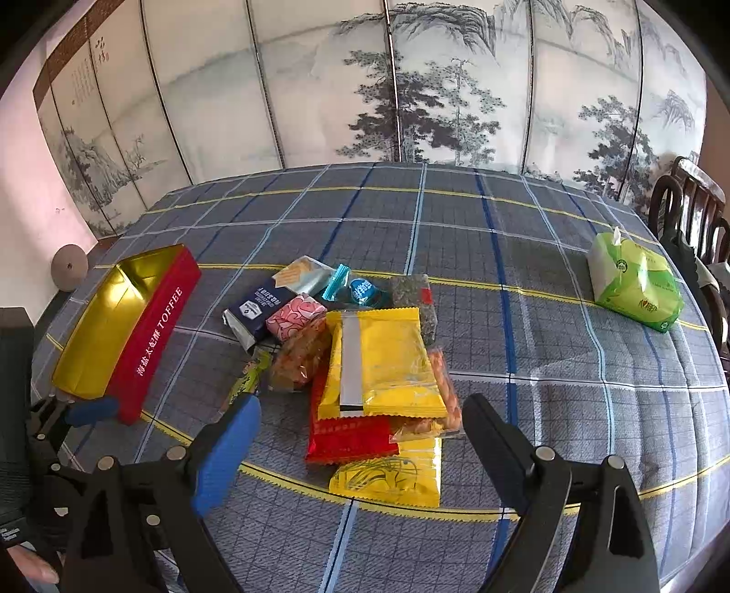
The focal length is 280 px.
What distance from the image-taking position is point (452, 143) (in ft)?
2.723

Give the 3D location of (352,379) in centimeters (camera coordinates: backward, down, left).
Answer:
(-15.6, 3.6, 0.4)

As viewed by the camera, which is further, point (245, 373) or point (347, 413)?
point (245, 373)

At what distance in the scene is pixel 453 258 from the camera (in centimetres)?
30.5

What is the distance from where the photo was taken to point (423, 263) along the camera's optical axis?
303 mm

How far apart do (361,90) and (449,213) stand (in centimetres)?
72.4

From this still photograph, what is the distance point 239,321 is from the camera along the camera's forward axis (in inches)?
10.13

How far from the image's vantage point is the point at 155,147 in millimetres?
913

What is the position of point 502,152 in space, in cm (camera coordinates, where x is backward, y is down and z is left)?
(-82.1, -61.4, -53.6)

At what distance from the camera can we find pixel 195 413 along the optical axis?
0.210 m

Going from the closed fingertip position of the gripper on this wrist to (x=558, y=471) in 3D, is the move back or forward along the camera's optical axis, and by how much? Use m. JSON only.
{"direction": "back", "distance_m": 0.074}

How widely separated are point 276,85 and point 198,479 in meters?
1.168

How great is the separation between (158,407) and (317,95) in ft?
3.411

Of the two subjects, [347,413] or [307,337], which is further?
[307,337]

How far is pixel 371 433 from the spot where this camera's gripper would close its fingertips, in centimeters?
5.1

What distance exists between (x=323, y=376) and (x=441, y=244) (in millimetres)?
220

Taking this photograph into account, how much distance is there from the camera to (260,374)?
218mm

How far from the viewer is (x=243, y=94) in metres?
0.770

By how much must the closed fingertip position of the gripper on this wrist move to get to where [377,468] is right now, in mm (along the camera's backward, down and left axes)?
(-33, 62, -11)

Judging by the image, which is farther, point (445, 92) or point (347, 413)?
point (445, 92)

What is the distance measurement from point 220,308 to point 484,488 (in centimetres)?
30.8

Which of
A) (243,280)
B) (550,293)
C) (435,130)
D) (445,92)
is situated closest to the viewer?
(550,293)

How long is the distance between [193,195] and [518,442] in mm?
783

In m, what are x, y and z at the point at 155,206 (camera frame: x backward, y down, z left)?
(-0.609, -0.317, 0.591)

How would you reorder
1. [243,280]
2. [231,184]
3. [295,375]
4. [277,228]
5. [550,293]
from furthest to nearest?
[231,184] → [277,228] → [243,280] → [550,293] → [295,375]

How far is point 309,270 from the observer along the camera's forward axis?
0.291 meters

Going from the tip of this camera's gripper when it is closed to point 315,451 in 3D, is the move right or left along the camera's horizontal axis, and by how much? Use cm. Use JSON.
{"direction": "left", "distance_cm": 3.0}
